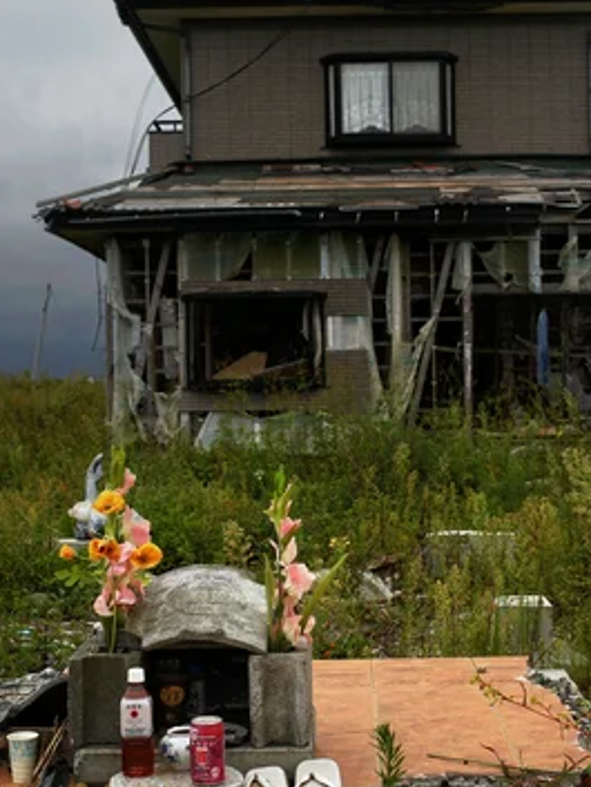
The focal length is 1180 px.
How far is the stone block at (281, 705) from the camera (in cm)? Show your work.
Edge pixels: (280, 652), (283, 747)
Physical size ≈ 38.3 cm
Apparent size = √((283 − 280)² + (747 − 652)²) = 95 px
Depth = focal length × physical size ÷ apparent size = 1180 × 38.3 ÷ 95 = 475.7 cm
